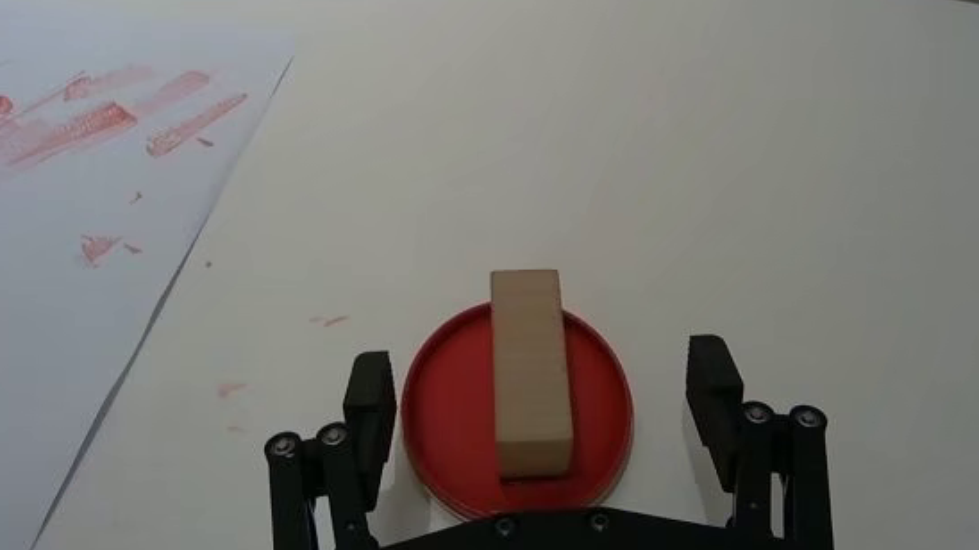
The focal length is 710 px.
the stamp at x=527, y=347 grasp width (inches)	0.7
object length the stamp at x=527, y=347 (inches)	2.0
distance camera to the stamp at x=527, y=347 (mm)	175
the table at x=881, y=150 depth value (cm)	26.2
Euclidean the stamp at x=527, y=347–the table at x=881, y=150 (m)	0.167
